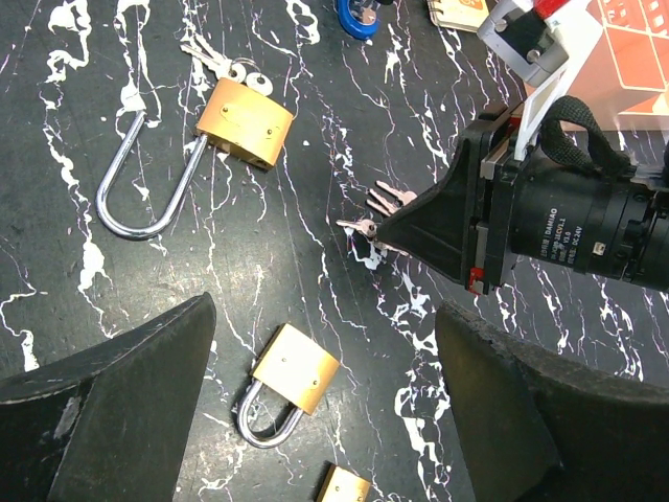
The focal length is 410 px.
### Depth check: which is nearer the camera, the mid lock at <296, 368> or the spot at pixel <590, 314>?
Closer: the mid lock at <296, 368>

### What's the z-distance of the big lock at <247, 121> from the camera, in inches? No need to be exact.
Close to 11 inches.

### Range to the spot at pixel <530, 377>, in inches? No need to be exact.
The camera is 3 inches from the spot at pixel <530, 377>.

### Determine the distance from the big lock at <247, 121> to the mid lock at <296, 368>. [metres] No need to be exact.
Estimated: 0.17 metres.

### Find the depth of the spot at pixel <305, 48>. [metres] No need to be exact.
Estimated at 0.33 metres.

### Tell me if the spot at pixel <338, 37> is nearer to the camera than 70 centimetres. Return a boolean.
True

